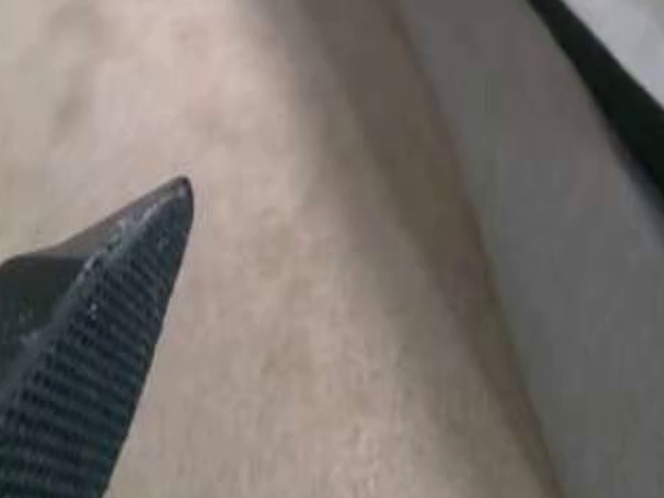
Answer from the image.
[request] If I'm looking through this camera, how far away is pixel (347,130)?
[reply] 51 centimeters
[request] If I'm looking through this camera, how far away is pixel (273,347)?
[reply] 41 centimeters
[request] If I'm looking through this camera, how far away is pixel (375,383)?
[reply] 41 centimeters
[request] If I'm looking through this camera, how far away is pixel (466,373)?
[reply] 43 centimeters
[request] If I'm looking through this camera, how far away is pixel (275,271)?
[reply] 43 centimeters
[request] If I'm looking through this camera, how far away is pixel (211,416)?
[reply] 38 centimeters
